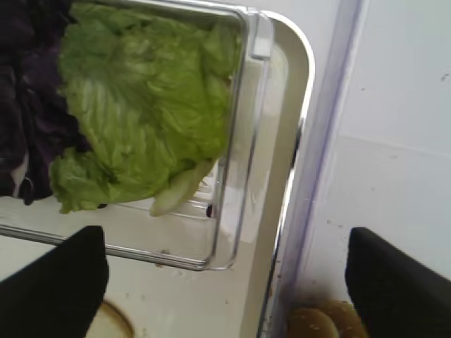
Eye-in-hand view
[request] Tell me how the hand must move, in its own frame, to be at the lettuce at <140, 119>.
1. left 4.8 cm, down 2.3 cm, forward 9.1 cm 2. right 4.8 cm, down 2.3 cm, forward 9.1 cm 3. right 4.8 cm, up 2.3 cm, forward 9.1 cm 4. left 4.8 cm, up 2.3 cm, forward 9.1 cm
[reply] 4. left 4.8 cm, up 2.3 cm, forward 9.1 cm
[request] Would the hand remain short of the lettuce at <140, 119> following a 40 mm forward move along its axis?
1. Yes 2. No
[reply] 1. Yes
